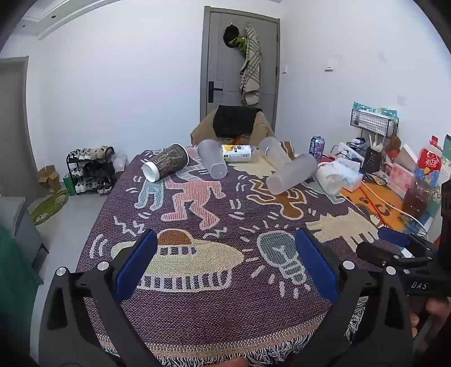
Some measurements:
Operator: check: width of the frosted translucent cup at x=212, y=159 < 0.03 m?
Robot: no
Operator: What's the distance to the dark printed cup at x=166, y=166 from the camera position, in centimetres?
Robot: Roughly 48.9 cm.
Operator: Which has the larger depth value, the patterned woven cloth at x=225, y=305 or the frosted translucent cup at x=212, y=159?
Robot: The frosted translucent cup is deeper.
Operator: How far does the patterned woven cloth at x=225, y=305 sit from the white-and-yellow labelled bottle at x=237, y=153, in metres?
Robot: roughly 0.497 m
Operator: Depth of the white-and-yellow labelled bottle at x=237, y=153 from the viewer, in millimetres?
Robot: Close to 611 mm.
